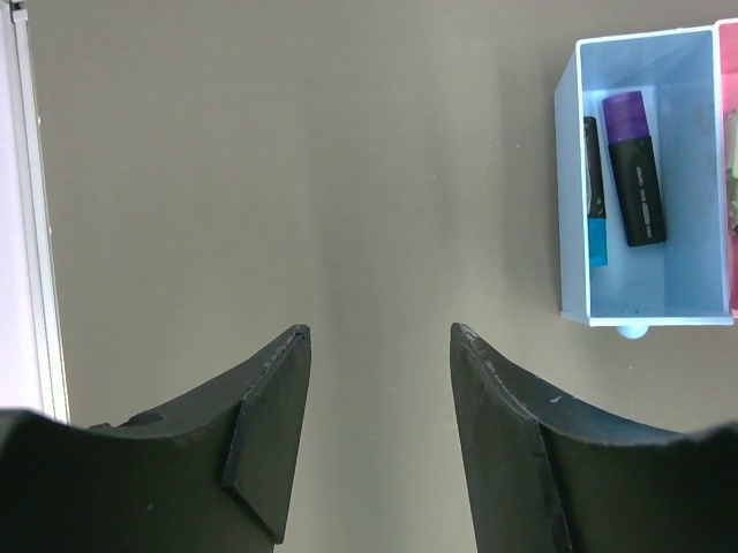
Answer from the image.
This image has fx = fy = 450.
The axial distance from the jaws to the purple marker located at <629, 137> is 188 mm.
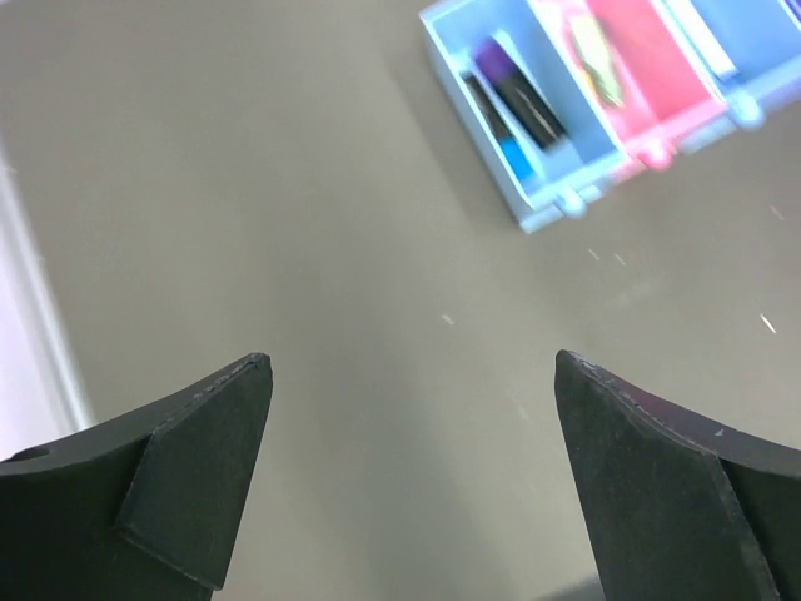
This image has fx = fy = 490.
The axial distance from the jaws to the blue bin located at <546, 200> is 202 mm.
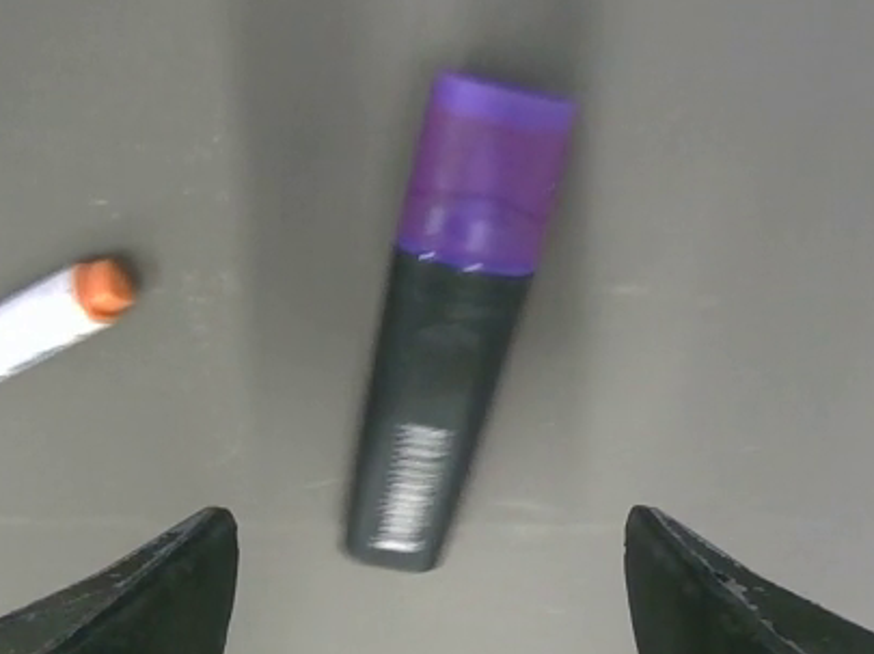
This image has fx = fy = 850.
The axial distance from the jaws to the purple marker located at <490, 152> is 49 mm.
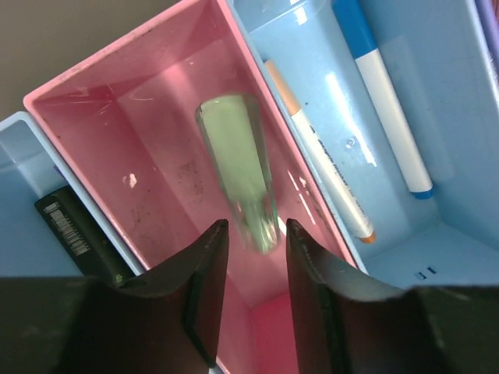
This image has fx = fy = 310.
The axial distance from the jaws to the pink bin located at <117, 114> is 49 mm.
